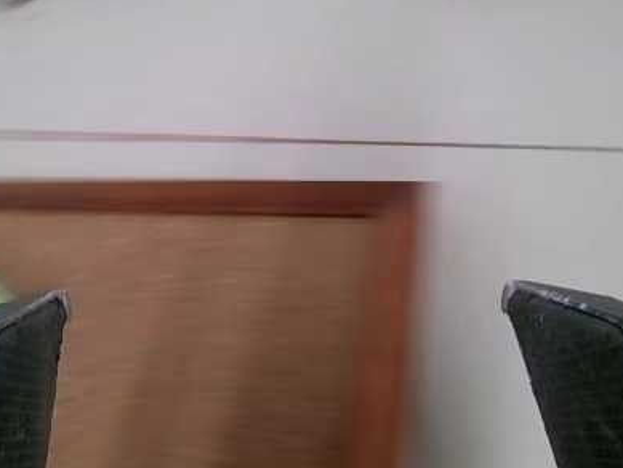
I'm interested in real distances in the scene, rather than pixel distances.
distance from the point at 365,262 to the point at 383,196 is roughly 3.1 cm
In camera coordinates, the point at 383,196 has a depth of 23.7 cm.
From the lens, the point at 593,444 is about 8.3 cm away.
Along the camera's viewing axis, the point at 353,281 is 21.3 cm out.
